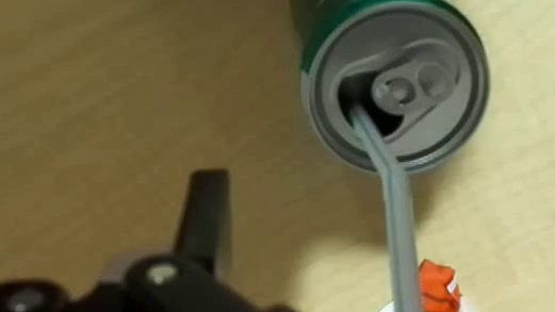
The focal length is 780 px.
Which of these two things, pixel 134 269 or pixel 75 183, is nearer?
pixel 134 269

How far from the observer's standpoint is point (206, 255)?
0.128m

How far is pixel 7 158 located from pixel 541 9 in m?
0.238

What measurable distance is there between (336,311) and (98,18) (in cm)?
17.7

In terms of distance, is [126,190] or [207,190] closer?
[207,190]

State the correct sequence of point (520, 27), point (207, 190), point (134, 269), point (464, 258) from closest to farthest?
1. point (134, 269)
2. point (207, 190)
3. point (520, 27)
4. point (464, 258)

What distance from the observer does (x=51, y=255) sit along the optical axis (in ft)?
1.204

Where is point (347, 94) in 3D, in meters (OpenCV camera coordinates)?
(0.021, -0.018, 0.228)

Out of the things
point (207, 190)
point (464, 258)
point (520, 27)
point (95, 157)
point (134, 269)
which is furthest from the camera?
point (464, 258)

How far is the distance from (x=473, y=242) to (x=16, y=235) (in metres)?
0.212

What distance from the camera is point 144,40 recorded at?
326mm

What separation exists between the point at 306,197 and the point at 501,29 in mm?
113

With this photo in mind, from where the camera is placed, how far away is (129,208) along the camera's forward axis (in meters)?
0.358

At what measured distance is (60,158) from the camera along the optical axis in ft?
1.139

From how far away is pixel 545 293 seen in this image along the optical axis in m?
0.380

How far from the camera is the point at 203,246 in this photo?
0.424 feet

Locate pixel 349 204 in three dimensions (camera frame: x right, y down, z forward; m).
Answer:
(0.033, 0.022, 0.359)

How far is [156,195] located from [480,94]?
0.574ft

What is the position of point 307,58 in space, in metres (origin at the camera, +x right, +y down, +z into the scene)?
(0.009, -0.029, 0.228)

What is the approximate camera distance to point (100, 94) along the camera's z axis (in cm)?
33.5

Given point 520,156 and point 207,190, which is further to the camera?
point 520,156

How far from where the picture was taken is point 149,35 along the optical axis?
0.325 m

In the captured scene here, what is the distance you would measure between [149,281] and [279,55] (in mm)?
224
